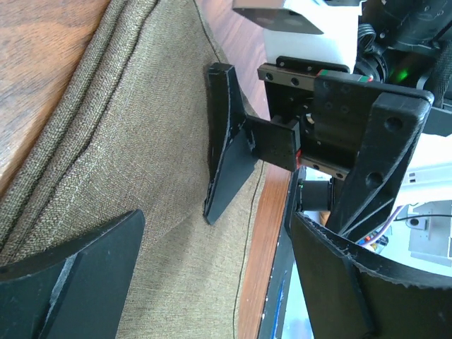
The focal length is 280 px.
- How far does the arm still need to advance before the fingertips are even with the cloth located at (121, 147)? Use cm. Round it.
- That'd be 2cm.
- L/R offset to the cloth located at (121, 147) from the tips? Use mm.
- Estimate: 47mm left.
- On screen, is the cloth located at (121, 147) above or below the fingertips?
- In the picture, the cloth located at (121, 147) is above the fingertips.
